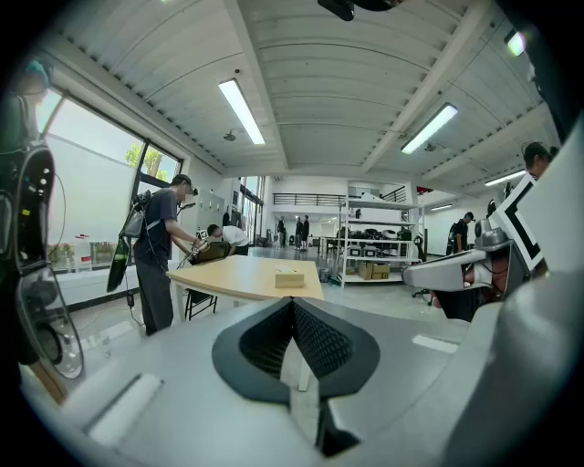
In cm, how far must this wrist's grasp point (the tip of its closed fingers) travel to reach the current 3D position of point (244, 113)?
199.8

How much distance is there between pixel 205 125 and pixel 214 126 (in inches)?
6.40

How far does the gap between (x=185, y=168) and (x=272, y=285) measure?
3.046 m

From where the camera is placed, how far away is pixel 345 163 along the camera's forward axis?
3.006 metres

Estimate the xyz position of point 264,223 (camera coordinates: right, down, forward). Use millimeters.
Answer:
(-987, -262, 4908)

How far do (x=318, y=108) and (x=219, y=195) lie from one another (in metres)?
3.123

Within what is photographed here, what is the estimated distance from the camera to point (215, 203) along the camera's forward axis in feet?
8.976

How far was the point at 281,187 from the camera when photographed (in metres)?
4.844

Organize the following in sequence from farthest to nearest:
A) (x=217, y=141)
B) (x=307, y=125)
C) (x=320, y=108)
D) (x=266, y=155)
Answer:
1. (x=266, y=155)
2. (x=217, y=141)
3. (x=307, y=125)
4. (x=320, y=108)

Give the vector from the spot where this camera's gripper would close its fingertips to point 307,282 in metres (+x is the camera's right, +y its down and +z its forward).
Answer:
(0.091, 0.257, 0.691)

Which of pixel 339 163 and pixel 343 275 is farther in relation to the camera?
pixel 339 163

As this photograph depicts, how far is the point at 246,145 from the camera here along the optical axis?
2471 millimetres

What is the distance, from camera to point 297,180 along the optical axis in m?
4.782

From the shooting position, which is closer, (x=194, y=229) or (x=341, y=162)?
(x=194, y=229)

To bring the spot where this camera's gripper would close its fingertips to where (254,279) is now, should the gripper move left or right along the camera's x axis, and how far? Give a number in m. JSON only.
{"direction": "left", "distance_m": 0.238}

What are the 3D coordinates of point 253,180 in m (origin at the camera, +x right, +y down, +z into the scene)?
(-1.344, -1.796, 4.585)

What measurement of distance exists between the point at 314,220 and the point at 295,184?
1.490m

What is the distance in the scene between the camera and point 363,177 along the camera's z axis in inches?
120.06

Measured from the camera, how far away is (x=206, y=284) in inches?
25.61

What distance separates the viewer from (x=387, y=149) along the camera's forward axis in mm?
1984

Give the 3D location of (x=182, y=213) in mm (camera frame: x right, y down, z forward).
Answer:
(-2117, -334, 2249)

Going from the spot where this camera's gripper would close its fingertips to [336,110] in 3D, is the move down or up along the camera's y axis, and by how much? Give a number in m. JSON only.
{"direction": "up", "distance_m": 1.759}

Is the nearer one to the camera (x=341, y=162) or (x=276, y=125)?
(x=276, y=125)

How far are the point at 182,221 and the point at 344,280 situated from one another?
3.371m

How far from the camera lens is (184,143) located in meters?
1.937

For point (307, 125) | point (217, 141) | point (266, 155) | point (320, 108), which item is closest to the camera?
point (320, 108)

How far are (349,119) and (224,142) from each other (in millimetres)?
2322
